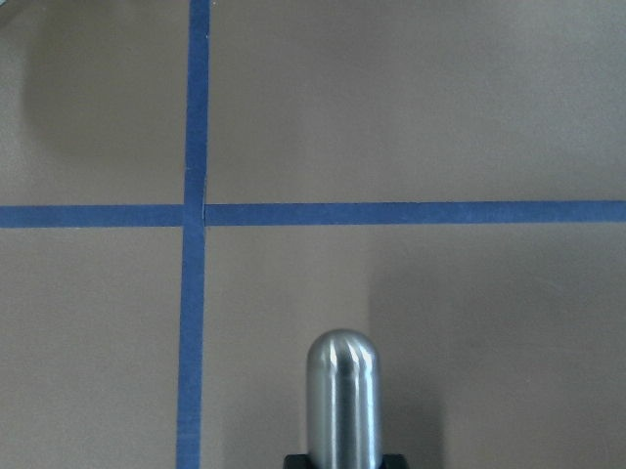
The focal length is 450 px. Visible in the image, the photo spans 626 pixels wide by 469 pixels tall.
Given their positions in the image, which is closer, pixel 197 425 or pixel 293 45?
pixel 197 425

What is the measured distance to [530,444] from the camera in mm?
187

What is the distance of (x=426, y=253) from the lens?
0.647 feet

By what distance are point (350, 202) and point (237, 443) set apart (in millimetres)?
112

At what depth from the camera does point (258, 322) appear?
7.63 inches

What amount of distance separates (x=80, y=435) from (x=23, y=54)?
0.173 meters

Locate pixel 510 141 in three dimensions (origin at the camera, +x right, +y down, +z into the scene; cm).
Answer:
(8.8, -4.3, 20.3)

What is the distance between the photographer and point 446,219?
199 mm

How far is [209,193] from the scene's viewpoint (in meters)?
0.201

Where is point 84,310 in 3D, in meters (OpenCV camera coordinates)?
(-0.098, 0.031, 0.195)

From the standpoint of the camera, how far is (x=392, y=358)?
0.192m

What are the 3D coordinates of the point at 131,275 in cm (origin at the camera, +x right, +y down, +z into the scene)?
(-7.9, 1.6, 19.6)

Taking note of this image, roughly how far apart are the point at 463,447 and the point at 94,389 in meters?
0.155

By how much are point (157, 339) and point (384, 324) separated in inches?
3.80

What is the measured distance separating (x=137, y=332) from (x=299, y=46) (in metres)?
0.147

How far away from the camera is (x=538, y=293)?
0.640 feet

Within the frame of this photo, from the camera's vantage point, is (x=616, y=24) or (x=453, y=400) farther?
(x=616, y=24)

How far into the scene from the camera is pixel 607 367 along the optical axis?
19.1 cm

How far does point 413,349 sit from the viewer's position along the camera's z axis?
7.57 inches

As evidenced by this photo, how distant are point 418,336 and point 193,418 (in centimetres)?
10.0
